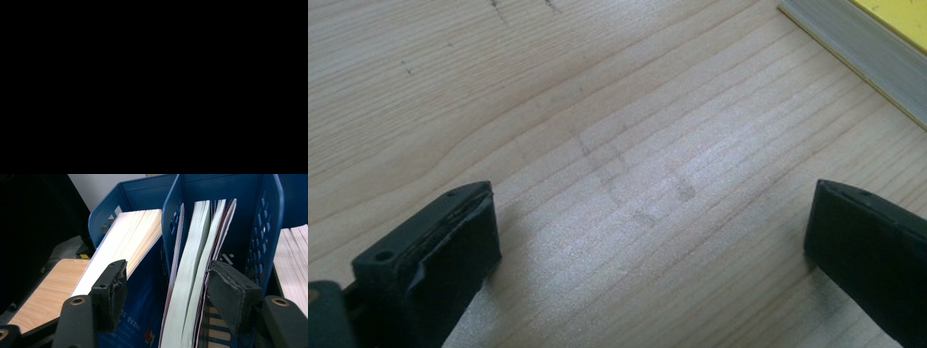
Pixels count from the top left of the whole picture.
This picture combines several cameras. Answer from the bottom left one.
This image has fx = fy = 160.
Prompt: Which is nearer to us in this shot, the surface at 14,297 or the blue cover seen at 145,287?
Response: blue cover seen at 145,287

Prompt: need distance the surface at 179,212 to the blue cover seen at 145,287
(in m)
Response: 0.092

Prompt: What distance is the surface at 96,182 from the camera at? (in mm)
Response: 1432

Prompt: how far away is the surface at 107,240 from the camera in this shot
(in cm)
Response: 17.6

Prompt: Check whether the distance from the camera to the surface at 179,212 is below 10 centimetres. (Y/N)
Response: N

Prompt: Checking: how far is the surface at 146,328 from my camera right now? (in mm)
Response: 193

